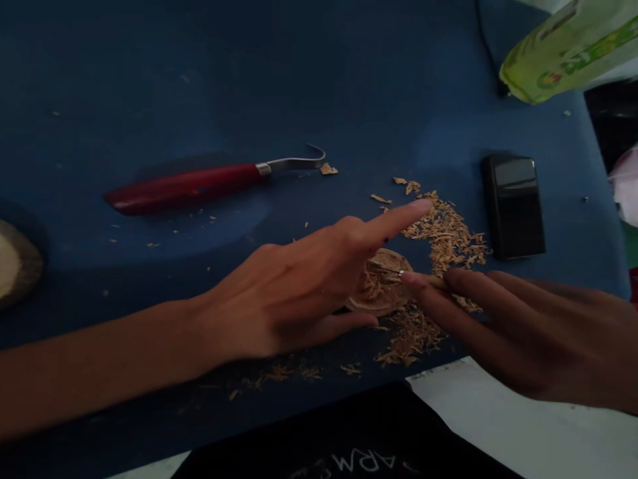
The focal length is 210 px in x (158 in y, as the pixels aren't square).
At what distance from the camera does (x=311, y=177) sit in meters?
0.188

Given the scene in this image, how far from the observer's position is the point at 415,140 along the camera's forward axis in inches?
8.72

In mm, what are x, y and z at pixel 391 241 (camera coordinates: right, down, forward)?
(73, 3, 201)

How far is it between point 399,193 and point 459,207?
0.083 metres

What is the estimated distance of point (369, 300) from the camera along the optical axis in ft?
0.606

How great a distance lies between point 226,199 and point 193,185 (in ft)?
0.097

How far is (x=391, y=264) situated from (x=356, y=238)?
4.15 inches

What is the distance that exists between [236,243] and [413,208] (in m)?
0.133

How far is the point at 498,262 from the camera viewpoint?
23.7 centimetres

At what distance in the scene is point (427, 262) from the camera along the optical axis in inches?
8.37

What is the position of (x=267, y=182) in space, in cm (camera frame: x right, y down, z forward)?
(-4.2, -6.3, 17.7)

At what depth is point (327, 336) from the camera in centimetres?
13.8

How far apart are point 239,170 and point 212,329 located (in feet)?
0.442

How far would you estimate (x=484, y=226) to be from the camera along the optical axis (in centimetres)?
23.7

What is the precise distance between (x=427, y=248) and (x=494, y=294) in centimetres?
11.4

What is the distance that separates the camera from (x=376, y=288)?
180 millimetres

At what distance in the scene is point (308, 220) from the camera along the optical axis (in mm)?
184

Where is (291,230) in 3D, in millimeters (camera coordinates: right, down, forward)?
(-23, -10, 180)
